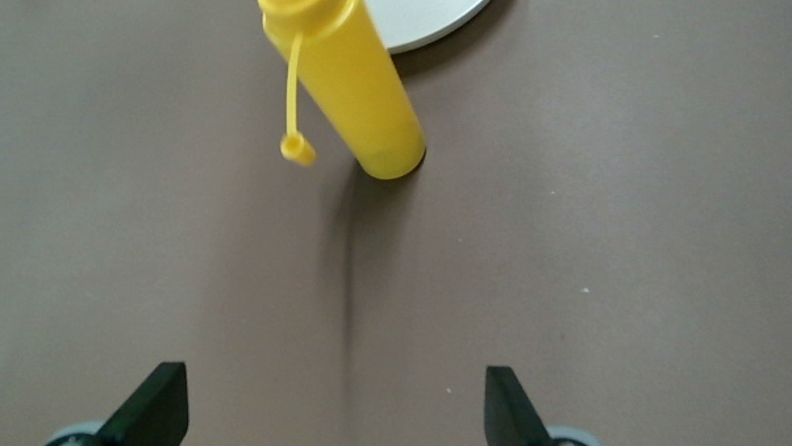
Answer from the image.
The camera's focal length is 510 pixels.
Operator: Could you tell me the side and height adjustment to line the gripper up with the yellow squeeze bottle?
Robot: Relative to where the gripper currently aims, the yellow squeeze bottle lies 1.3 cm to the left and 12.4 cm up.
Operator: Robot, how far forward along the tool axis is the yellow squeeze bottle from your fingertips?
Robot: The gripper's remaining advance to be level with the yellow squeeze bottle is 6.4 cm.
